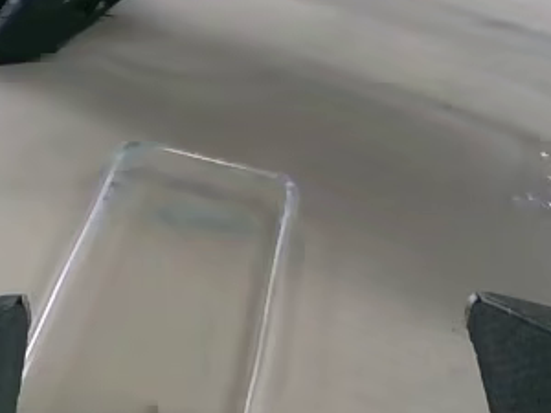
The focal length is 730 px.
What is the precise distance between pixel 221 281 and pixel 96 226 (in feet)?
0.130

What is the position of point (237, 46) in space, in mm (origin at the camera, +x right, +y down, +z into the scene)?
(-16, -63, 296)

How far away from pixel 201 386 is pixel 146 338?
0.063 ft

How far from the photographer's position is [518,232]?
9.59 inches

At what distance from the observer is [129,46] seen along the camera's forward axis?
0.282 meters

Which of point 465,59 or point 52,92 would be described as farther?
point 465,59

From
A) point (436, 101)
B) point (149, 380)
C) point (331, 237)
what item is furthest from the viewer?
point (436, 101)

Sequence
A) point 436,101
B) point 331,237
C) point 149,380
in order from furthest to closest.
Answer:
point 436,101 → point 331,237 → point 149,380

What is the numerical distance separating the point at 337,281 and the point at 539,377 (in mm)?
122

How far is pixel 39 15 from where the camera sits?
0.847ft

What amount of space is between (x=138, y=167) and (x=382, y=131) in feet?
0.309

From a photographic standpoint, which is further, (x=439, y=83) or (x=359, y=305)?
(x=439, y=83)

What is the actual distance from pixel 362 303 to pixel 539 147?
125 mm

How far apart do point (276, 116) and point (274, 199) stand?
47mm

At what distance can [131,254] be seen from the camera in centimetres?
19.8

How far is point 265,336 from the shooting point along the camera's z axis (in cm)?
18.5

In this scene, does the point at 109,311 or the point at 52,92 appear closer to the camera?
the point at 109,311

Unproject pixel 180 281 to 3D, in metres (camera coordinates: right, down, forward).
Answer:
(-0.026, 0.020, 0.194)

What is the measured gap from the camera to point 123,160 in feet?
0.750

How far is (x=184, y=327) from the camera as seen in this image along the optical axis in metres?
0.182

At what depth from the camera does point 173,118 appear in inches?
9.89

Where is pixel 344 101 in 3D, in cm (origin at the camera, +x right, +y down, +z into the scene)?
(2.5, -3.8, 28.2)

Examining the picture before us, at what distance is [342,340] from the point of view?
0.189 metres
